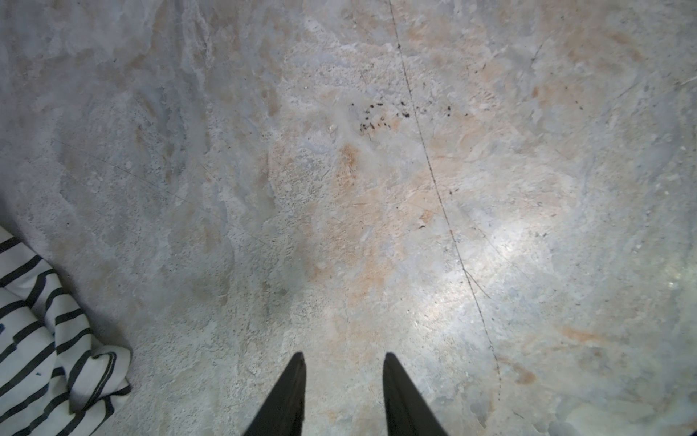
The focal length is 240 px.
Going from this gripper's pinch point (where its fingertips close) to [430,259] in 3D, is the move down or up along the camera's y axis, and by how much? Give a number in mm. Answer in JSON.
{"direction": "up", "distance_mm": 27}

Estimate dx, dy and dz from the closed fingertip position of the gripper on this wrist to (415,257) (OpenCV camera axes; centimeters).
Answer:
(4.9, -2.9, 7.3)

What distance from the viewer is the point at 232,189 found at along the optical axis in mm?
176

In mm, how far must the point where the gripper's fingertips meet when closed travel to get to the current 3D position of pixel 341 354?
94

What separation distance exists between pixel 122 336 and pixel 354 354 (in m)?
0.19

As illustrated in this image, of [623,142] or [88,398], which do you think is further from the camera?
[88,398]

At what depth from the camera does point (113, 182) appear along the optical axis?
0.19 m

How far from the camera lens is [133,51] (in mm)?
174

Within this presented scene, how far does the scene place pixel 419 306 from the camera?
0.558 ft

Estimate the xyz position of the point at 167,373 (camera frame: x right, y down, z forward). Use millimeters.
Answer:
(-144, 114, 198)

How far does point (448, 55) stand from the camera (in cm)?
15.2

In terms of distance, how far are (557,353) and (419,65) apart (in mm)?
199

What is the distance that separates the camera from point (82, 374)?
175mm

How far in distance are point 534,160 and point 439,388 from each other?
6.18 inches

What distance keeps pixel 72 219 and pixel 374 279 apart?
24.0 cm

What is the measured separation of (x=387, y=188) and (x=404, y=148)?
2.7cm

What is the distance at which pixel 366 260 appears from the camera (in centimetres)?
17.1

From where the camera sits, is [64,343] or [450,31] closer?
[450,31]

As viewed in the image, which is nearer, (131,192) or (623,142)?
(623,142)

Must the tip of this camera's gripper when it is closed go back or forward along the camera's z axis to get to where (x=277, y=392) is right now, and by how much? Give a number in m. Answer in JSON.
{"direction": "back", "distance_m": 0.023}

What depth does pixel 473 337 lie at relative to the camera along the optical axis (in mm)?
168

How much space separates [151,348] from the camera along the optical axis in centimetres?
19.8

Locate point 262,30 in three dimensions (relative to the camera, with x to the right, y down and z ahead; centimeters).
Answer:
(-5.5, -12.0, 16.3)

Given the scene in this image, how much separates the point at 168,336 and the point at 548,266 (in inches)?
11.07

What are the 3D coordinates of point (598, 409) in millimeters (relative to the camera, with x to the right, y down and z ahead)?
(171, 117, 164)
